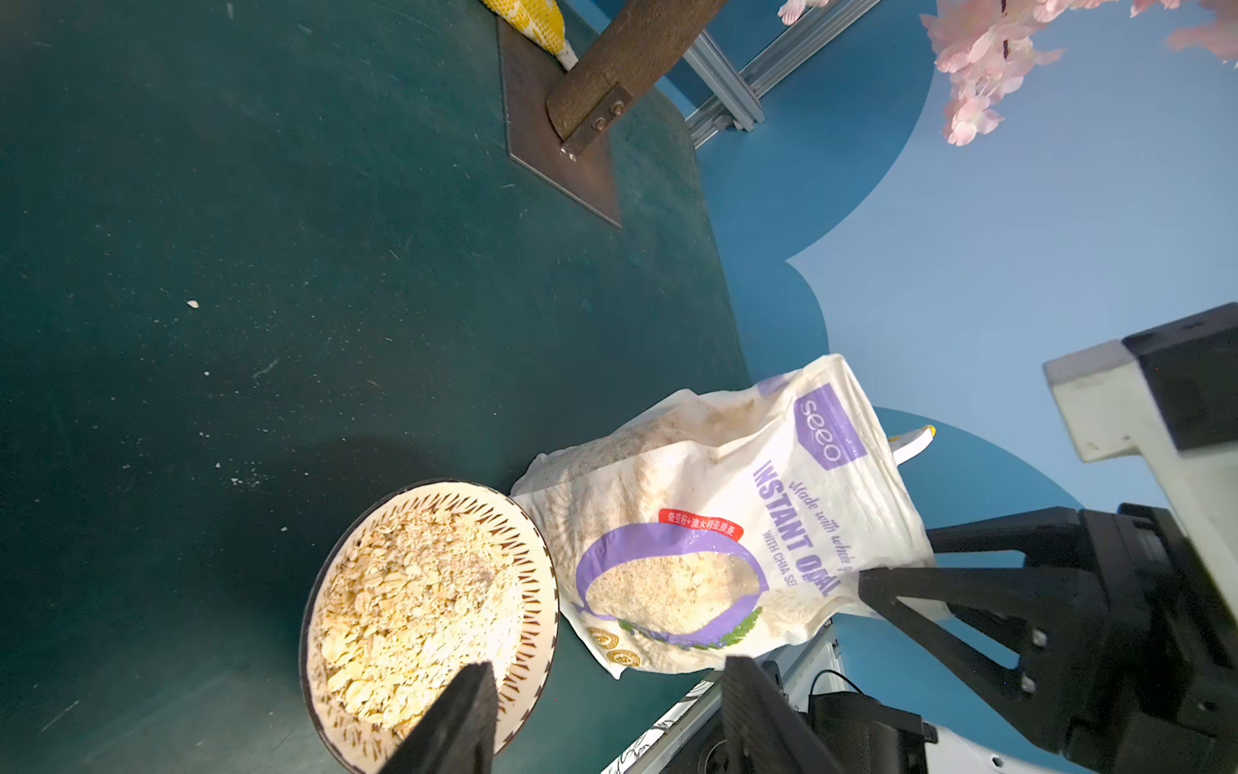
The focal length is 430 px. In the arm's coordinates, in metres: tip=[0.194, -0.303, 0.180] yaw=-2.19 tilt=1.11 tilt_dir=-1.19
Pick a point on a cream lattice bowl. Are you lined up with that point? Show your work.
Cream lattice bowl: pixel (466, 504)
Spot straight below the gripper: (375, 638)
Offset right in the image: about 0.030 m
Offset up in the image: about 0.054 m
Image right, in the arm's axes = (cos(yaw), sin(yaw)) = (cos(-2.19), sin(-2.19)) = (-0.580, -0.814)
Image up, in the arm's axes = (-sin(yaw), cos(yaw)) = (0.814, -0.580)
Move = offset right * image right + offset up * image up = 0.030 * (-0.580, -0.814) + 0.054 * (0.814, -0.580) = (0.027, -0.056) m
Goal = tip + move = (0.194, -0.303) + (0.027, -0.056) = (0.221, -0.359) m
Length of the move = sqrt(0.027^2 + (-0.056)^2) = 0.062 m
Lined up (within 0.02 m)? 0.062 >= 0.02, so no
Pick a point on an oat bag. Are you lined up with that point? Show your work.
Oat bag: pixel (716, 520)
Spot straight below the gripper: (375, 638)
Offset right in the image: about 0.110 m
Offset up in the image: about 0.046 m
Image right, in the arm's axes = (cos(yaw), sin(yaw)) = (cos(-2.19), sin(-2.19)) = (-0.580, -0.814)
Image up, in the arm's axes = (-sin(yaw), cos(yaw)) = (0.814, -0.580)
Move = offset right * image right + offset up * image up = 0.110 * (-0.580, -0.814) + 0.046 * (0.814, -0.580) = (-0.026, -0.116) m
Goal = tip + move = (0.194, -0.303) + (-0.026, -0.116) = (0.168, -0.419) m
Length of the move = sqrt((-0.026)^2 + (-0.116)^2) = 0.119 m
Lined up (within 0.02 m)? 0.119 >= 0.02, so no
